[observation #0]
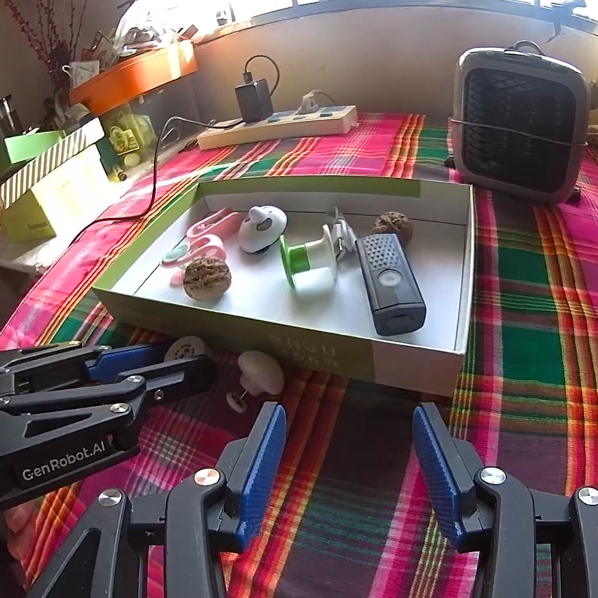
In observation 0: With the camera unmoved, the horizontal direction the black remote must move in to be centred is left.
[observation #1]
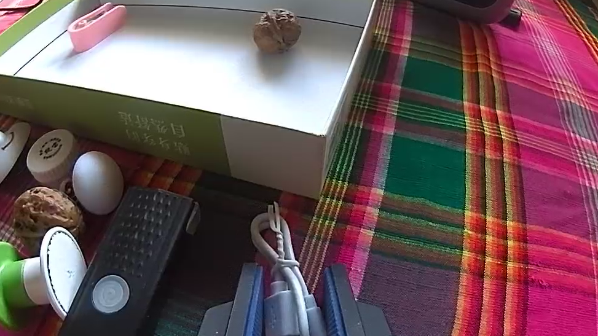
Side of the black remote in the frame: left.
